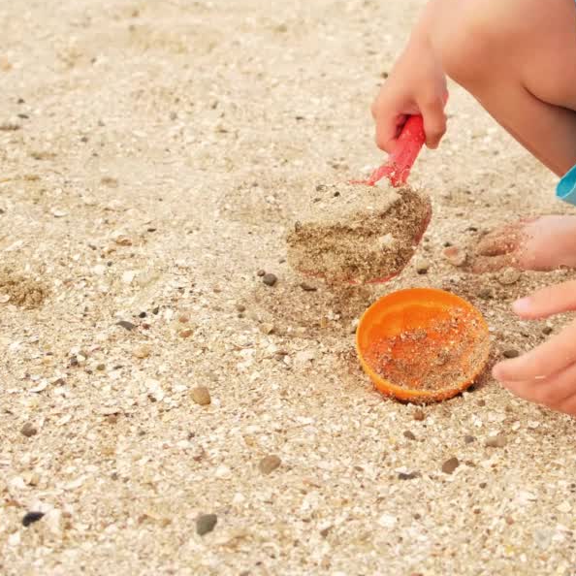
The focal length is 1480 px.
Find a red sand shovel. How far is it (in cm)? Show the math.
Location: (363, 221)
Opposite edges: (340, 284), (423, 119)
Apparent size = √((423 - 340)² + (284 - 119)²) = 185 px
True size ≈ 11.5 cm
Distance = focal length × true size / apparent size = 1480 × 11.5 / 185 = 92.0 cm
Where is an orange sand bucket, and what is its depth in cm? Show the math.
Location: (423, 344)
Opposite edges: (356, 342), (489, 346)
Apparent size = √((489 - 356)² + (346 - 342)²) = 133 px
True size ≈ 8.0 cm
Distance = focal length × true size / apparent size = 1480 × 8.0 / 133 = 89.0 cm
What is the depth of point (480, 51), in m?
0.879
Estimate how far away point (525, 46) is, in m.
0.873
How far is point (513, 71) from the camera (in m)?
0.887
